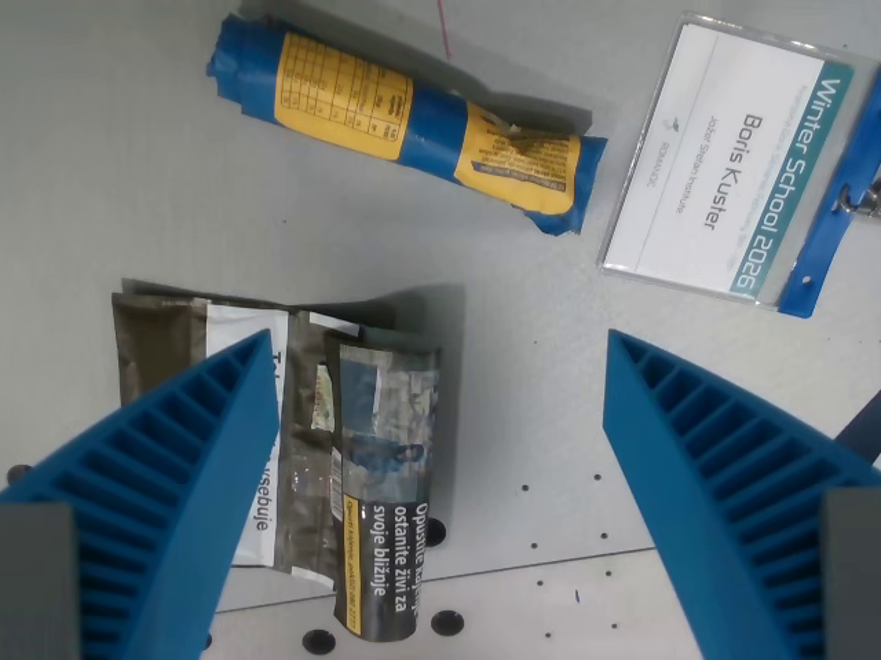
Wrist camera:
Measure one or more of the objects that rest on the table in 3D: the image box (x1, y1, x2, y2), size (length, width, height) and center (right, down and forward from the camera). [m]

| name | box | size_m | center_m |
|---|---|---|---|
| blue yellow wrapper roll | [208, 16, 606, 235] | [0.148, 0.037, 0.033] | [-0.011, -0.081, 0.323] |

